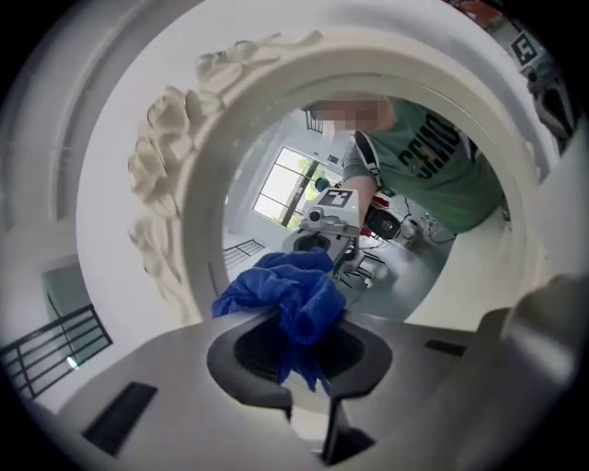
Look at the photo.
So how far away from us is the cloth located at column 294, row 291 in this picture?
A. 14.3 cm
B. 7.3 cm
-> B
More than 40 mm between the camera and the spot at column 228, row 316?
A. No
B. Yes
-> B
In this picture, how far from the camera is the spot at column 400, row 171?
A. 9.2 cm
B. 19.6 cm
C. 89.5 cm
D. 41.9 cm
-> D
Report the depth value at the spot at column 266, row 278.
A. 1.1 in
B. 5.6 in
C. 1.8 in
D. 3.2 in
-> D
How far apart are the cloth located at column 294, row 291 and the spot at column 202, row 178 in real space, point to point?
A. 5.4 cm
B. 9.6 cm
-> B
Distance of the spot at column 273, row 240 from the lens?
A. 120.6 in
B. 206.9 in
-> B
